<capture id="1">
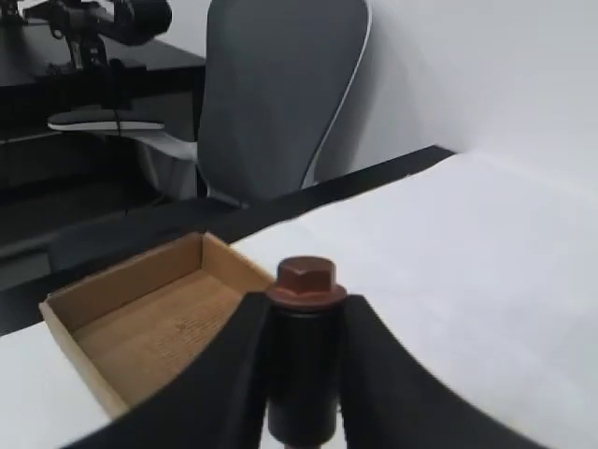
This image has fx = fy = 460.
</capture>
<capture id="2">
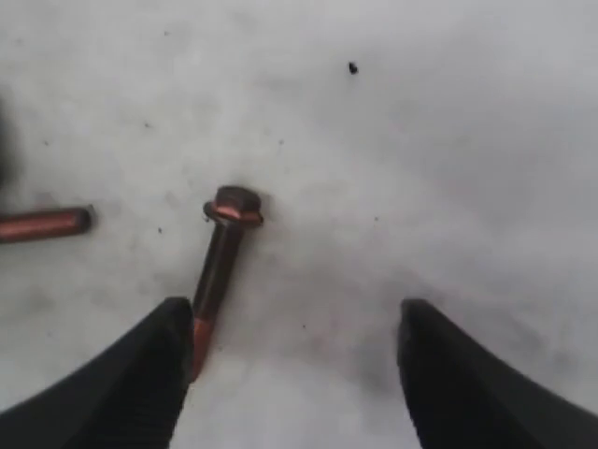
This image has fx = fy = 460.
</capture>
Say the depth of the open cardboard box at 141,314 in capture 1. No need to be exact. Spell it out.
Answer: four hundred eleven millimetres
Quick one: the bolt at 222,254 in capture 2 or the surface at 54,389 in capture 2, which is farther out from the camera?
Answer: the bolt at 222,254 in capture 2
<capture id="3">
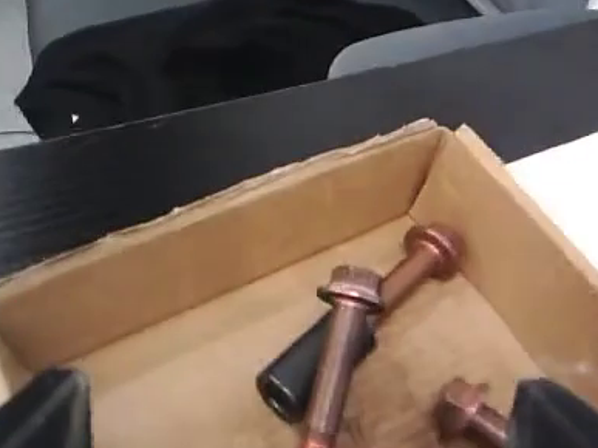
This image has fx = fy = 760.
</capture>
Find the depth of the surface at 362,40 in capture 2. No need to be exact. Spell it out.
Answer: one hundred fifty-six millimetres
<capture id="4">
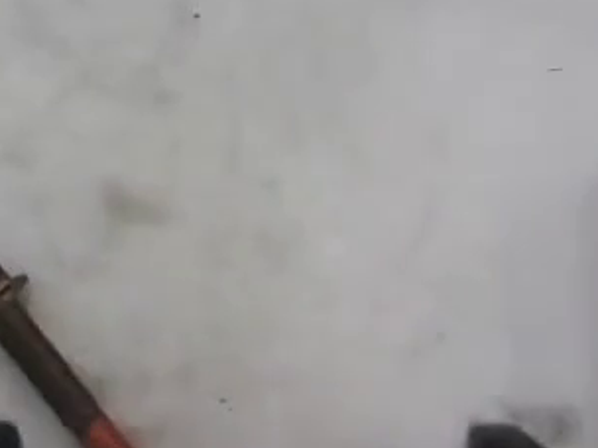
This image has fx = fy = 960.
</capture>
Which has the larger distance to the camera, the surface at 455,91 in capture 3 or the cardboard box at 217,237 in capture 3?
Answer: the surface at 455,91 in capture 3
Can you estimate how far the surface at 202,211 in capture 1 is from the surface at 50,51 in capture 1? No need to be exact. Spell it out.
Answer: six hundred sixty millimetres
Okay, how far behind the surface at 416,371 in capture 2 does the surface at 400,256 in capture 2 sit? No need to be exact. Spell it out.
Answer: sixty-two millimetres
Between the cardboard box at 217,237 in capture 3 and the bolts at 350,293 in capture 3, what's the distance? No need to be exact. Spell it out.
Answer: forty-four millimetres
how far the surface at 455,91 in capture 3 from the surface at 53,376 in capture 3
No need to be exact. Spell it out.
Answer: two hundred forty-six millimetres
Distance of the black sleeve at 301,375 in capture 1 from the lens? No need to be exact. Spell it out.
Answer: one hundred six millimetres
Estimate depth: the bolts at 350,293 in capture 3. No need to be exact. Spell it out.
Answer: two hundred thirty millimetres
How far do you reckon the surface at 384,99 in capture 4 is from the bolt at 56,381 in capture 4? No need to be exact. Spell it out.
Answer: one hundred nineteen millimetres
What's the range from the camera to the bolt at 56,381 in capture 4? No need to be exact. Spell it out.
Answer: two hundred thirty-nine millimetres
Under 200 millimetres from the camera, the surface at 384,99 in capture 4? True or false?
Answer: false
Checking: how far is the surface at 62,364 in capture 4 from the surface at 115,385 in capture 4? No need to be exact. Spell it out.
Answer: eighteen millimetres
